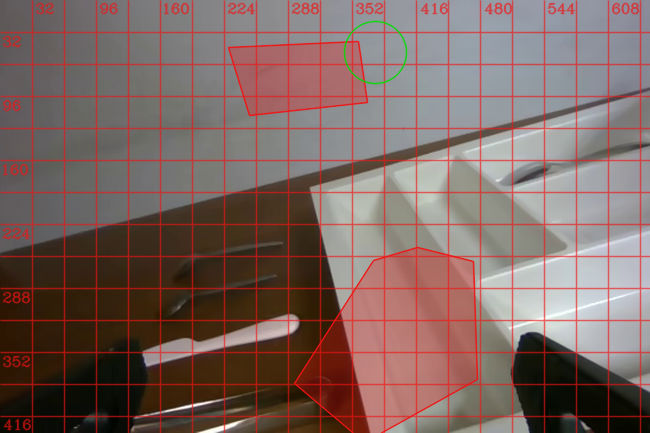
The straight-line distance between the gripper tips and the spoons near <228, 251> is thirty-nine centimetres.
